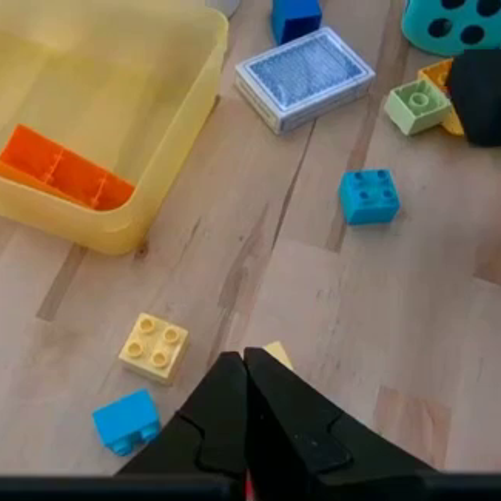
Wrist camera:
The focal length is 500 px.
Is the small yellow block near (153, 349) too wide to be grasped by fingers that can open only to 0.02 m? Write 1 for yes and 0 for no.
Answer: 1
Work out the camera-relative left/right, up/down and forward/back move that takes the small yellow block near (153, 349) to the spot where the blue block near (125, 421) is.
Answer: left 0.01 m / down 0.03 m / back 0.03 m
